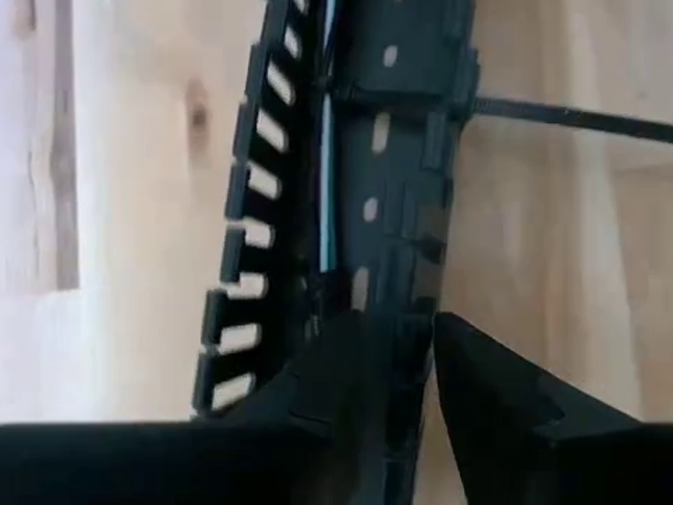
Input: Does the duct wall at 391,167 appear deeper in the image than the spot at 204,30? Yes or no?
Output: No.
Input: Does the zipties at 638,129 appear deeper in the image than the spot at 347,354? Yes or no?
Output: Yes.
Input: Does the spot at 181,132 appear deeper in the image than the spot at 564,27? Yes or no?
Output: Yes.
Input: Does the spot at 230,70 appear deeper in the image than the spot at 616,393? Yes or no?
Output: Yes.
Input: camera to the spot at 466,164 distance pls
Report lengths in millimetres.
Output: 136 mm.
